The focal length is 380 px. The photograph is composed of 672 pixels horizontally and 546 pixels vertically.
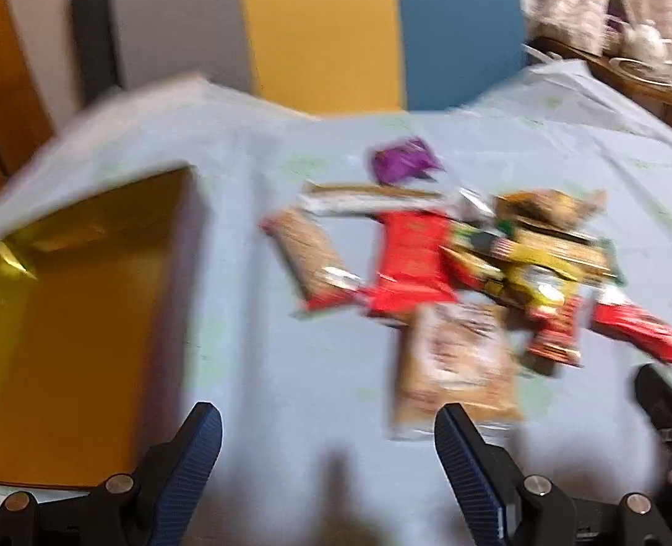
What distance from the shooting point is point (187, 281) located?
0.787ft

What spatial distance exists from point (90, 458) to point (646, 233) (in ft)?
1.73

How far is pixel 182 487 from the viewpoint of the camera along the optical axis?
0.243 ft

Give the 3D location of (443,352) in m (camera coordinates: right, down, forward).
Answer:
(0.059, 0.043, 0.198)

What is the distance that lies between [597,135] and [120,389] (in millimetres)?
658

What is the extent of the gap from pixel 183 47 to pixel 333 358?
96.5 centimetres

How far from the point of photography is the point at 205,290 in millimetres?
273

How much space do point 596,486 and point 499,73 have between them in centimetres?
103.7

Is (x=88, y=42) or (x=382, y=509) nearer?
(x=382, y=509)

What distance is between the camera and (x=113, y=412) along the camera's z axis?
0.21m

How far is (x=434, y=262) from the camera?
26.2 centimetres

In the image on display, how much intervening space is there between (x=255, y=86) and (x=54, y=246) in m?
0.73

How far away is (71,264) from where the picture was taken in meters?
0.32

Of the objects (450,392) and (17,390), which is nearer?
(450,392)

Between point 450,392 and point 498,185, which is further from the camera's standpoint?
point 498,185

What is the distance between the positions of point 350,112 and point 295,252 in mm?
811

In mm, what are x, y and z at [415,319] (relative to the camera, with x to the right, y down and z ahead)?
(47, 27, 218)

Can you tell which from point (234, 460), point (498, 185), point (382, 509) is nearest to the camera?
point (382, 509)

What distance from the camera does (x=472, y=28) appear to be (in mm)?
815

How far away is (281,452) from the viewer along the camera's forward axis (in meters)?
0.19

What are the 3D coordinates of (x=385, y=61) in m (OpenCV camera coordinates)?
(0.131, -0.552, 0.875)

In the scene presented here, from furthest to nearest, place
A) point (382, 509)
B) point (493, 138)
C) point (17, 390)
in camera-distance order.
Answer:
point (493, 138) > point (17, 390) > point (382, 509)

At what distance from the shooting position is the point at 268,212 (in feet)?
1.09
